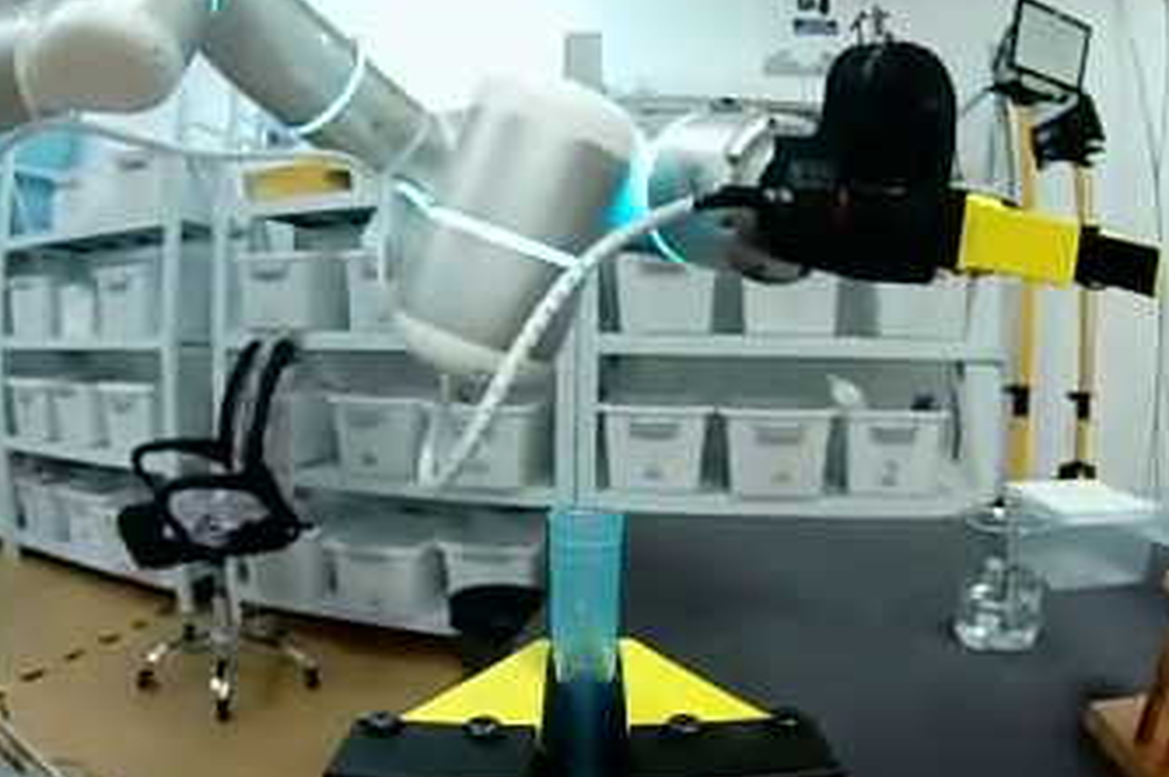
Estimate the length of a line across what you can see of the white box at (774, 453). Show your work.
Actual span ~ 25.4 cm
Edge pixels: (729, 453), (827, 453)
Span in pixels = 827 - 729 = 98 px
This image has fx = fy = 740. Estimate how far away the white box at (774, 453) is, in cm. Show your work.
Depth = focal length * actual span / span in pixels = 740 * 25.4 / 98 = 191.8 cm
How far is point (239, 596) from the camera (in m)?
2.21
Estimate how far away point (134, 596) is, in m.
2.28
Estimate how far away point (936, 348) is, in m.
1.78
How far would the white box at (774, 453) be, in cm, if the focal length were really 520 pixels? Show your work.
Depth = focal length * actual span / span in pixels = 520 * 25.4 / 98 = 134.8 cm
